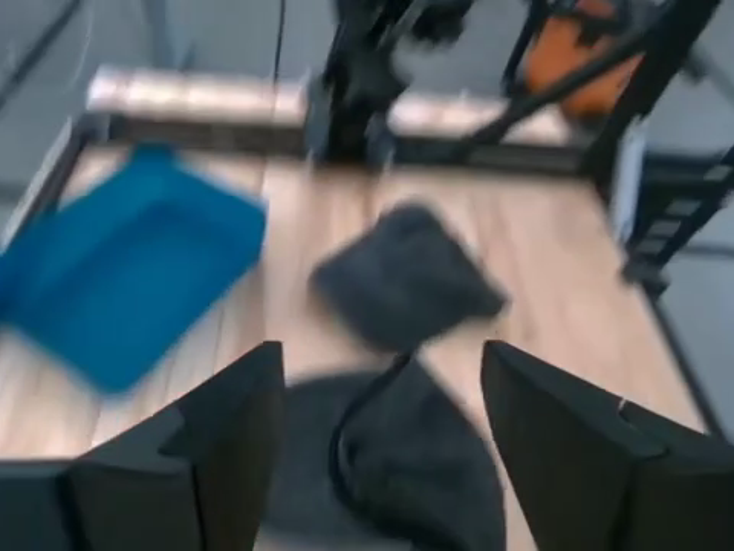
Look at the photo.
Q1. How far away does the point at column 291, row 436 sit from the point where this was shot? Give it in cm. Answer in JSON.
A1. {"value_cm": 43.4}

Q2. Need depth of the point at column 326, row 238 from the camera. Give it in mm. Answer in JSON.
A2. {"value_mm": 618}

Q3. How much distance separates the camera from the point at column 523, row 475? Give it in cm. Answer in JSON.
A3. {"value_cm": 8.9}

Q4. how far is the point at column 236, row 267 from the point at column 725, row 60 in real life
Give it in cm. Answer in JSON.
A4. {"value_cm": 345.8}

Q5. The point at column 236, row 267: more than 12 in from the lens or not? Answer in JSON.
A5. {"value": true}

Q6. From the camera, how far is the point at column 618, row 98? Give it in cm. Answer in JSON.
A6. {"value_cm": 67.4}

